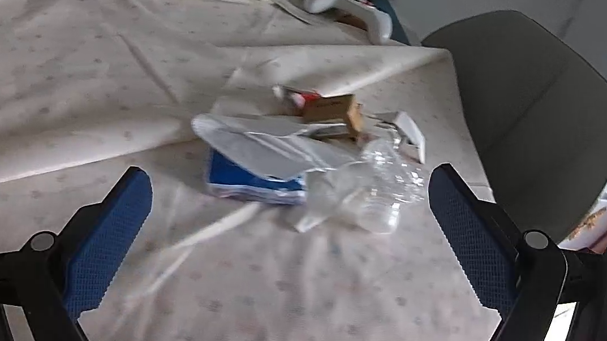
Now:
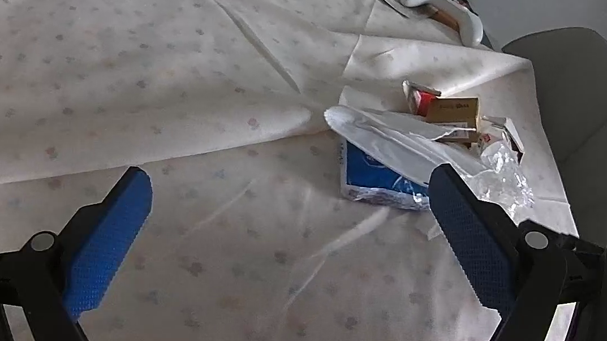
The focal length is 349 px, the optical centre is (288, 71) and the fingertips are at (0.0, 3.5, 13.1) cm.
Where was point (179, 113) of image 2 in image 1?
[69, 131]
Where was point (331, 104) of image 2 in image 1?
[199, 114]
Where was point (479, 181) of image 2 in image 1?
[351, 173]
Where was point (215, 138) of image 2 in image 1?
[97, 149]
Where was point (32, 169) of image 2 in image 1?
out of view
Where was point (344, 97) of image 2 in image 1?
[217, 106]
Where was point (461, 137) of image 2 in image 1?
[338, 133]
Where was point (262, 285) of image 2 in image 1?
[132, 270]
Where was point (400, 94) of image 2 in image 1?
[275, 98]
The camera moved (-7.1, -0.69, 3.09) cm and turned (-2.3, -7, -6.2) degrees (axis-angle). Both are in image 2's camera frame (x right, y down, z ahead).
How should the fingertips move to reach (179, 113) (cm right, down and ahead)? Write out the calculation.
Same point in image 1: (69, 131)
Lens distortion: too large to triangulate
Depth by eye ≈ 21.4 cm
Right of the camera ≈ -6.9 cm
Down from the camera ≈ 2.7 cm
From the fingertips = (right, down, depth) - fingertips = (-6.9, 2.7, 21.4) - (0.0, 3.5, 13.1) = (-6.9, -0.8, 8.3) cm
Between the fingers? no
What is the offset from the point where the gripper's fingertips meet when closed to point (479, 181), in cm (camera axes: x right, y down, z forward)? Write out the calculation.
Same point in image 1: (351, 173)
Lens distortion: too large to triangulate
Depth by eye ≈ 22.5 cm
Right of the camera ≈ 14.5 cm
Down from the camera ≈ 8.3 cm
From the fingertips = (right, down, depth) - fingertips = (14.5, 8.3, 22.5) - (0.0, 3.5, 13.1) = (14.5, 4.8, 9.4) cm
Between the fingers? no
